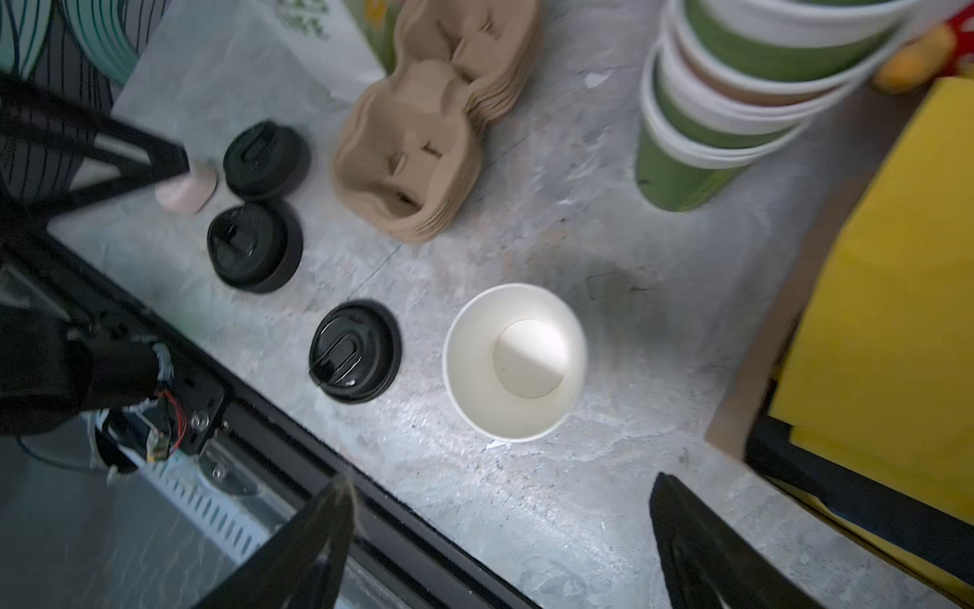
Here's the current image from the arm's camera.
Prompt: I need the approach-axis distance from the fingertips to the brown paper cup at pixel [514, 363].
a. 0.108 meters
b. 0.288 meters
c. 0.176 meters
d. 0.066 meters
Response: c

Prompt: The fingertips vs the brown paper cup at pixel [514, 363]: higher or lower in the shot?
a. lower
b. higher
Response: a

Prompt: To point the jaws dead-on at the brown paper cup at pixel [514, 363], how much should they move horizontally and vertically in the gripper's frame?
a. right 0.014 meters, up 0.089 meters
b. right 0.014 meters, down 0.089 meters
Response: b

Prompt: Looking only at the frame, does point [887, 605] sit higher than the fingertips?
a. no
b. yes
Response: a

